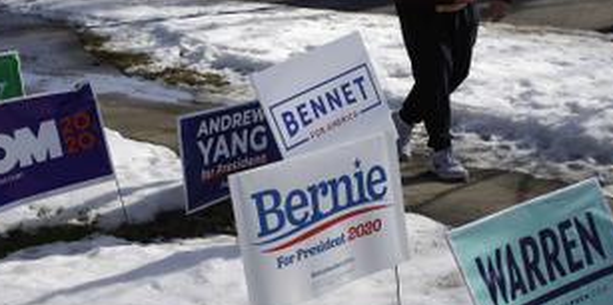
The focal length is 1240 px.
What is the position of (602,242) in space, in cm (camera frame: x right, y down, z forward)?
(92, 28, 387)

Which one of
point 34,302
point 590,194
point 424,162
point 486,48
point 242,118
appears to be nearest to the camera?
point 590,194

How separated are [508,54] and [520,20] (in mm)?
2971

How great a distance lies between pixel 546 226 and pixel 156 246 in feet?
7.44

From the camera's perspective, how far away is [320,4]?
14.0m

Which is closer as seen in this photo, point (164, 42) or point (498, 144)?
point (498, 144)

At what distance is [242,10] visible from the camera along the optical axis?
12987 millimetres

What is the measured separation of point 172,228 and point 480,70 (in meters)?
3.75

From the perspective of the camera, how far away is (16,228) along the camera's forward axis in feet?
19.2

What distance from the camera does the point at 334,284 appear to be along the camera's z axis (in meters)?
4.26

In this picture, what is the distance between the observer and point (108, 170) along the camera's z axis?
5.78 meters

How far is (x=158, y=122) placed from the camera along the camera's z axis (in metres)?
8.03

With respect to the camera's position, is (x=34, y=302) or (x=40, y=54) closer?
(x=34, y=302)

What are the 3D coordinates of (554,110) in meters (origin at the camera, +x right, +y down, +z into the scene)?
(1.53, -0.26, 7.69)

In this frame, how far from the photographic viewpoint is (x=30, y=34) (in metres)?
12.0

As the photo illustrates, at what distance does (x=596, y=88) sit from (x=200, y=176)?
3.52m

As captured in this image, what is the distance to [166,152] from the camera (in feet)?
23.4

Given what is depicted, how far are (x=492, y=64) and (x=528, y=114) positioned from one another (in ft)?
5.34

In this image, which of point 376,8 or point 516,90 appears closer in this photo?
point 516,90

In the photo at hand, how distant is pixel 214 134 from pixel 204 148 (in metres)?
0.08

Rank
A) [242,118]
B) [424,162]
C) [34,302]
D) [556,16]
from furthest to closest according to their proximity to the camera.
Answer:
[556,16] > [424,162] > [242,118] > [34,302]

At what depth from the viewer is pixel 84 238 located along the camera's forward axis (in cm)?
567

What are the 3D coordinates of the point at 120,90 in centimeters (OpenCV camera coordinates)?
(-135, -45, 907)
